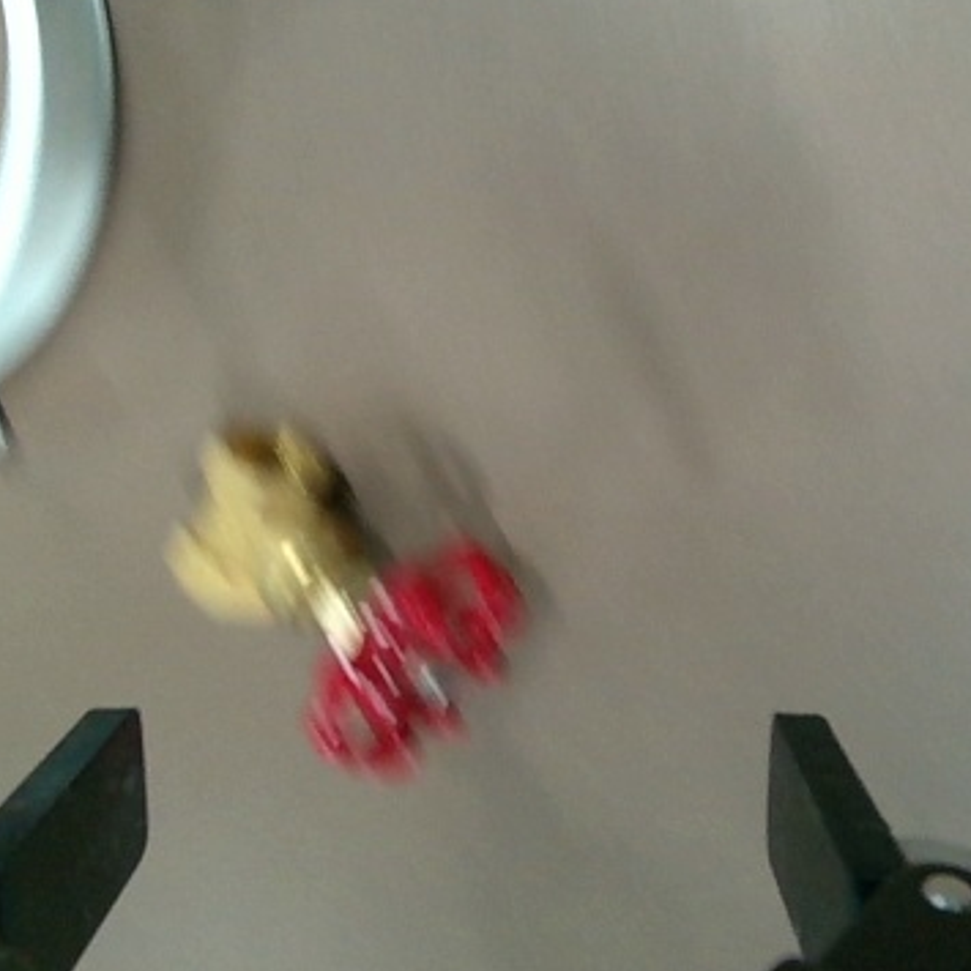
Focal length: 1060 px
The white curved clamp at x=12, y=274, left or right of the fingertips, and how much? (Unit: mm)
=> left 101
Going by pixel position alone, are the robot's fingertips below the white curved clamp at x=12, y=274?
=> yes
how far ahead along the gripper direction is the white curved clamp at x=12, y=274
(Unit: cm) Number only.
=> 7.3
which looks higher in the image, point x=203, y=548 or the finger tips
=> point x=203, y=548
